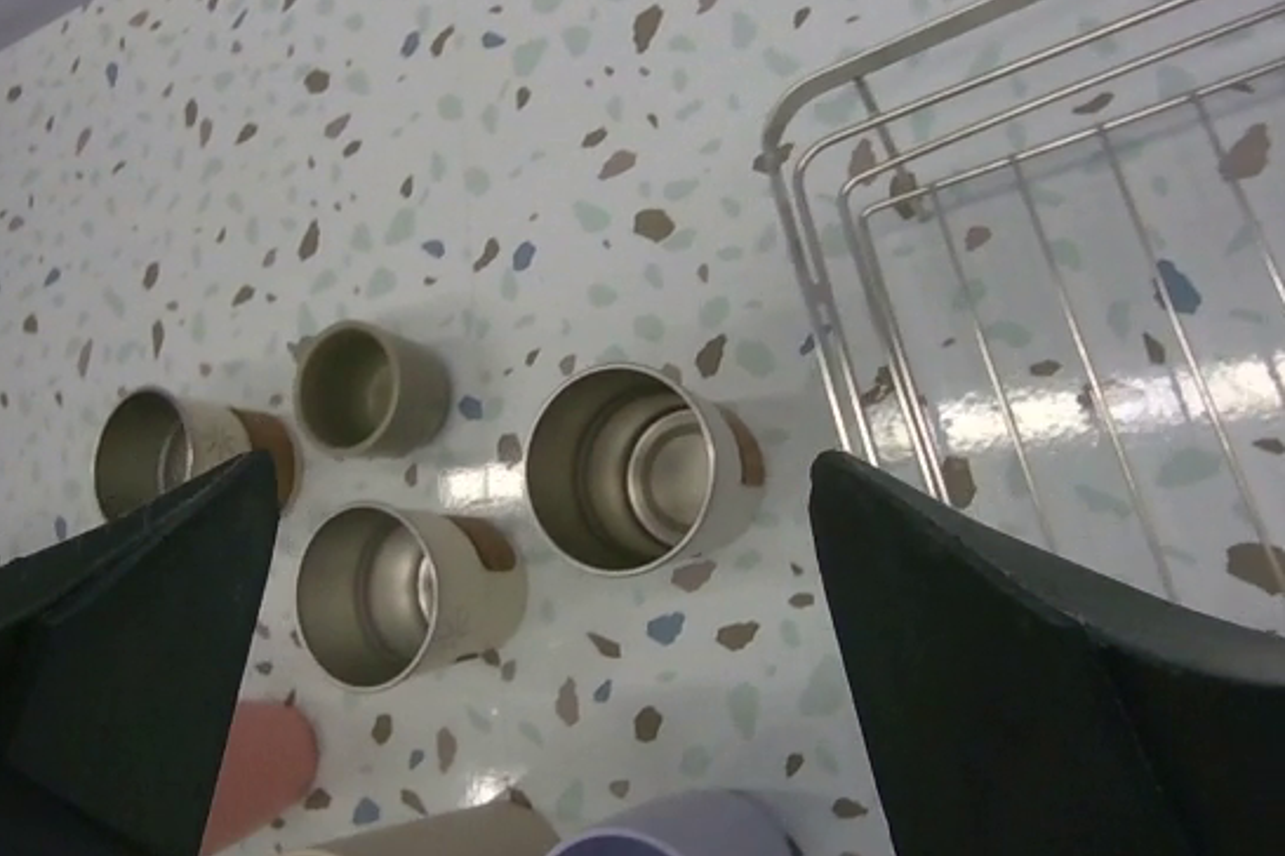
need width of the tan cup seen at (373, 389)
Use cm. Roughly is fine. 8 cm.
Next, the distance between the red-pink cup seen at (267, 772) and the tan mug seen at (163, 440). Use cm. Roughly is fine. 18 cm.
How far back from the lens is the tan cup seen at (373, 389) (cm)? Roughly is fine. 49 cm.
